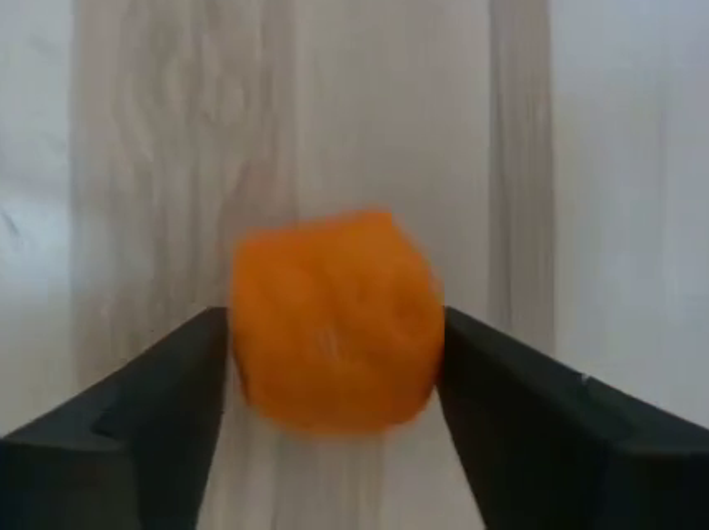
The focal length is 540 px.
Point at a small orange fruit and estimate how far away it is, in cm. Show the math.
Pixel: (334, 322)
Endpoints: (317, 220), (358, 438)
Apparent size = sqrt((358 - 317)^2 + (438 - 220)^2) = 222 px
Real size: about 4.0 cm
Depth = focal length * real size / apparent size = 540 * 4.0 / 222 = 9.7 cm
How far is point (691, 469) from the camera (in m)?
0.047
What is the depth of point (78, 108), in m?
0.111
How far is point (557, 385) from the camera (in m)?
0.071
